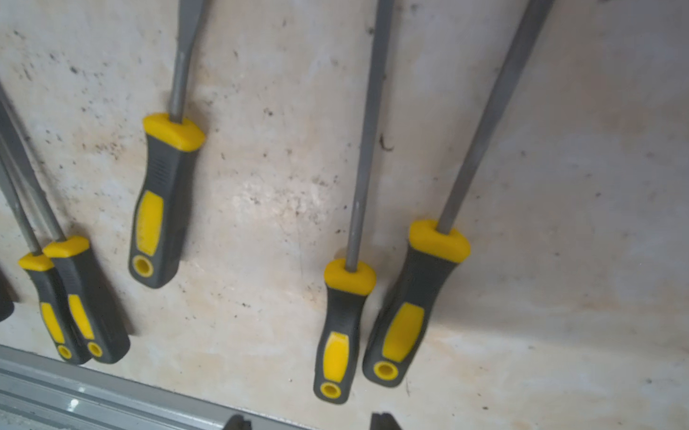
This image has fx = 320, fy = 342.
1. Depth to the spot at pixel column 309, row 148, please.
1. 9.2cm 2. 5.0cm
1.
2. Estimate depth: the spot at pixel column 455, row 308.
1. 10.5cm 2. 6.1cm
1.
3. How far does the camera sit from the spot at pixel column 368, row 204?
1. 9.6cm 2. 20.6cm
1.
4. Can you estimate how far the spot at pixel column 430, row 348 is from the spot at pixel column 418, row 126?
1. 7.3cm 2. 15.1cm
1.
5. camera to the spot at pixel column 418, row 126 distance pls
1. 8.4cm 2. 6.0cm
1.
6. Report the depth value at the spot at pixel column 430, row 348.
1. 5.9cm 2. 11.5cm 3. 22.5cm 4. 3.0cm
2.
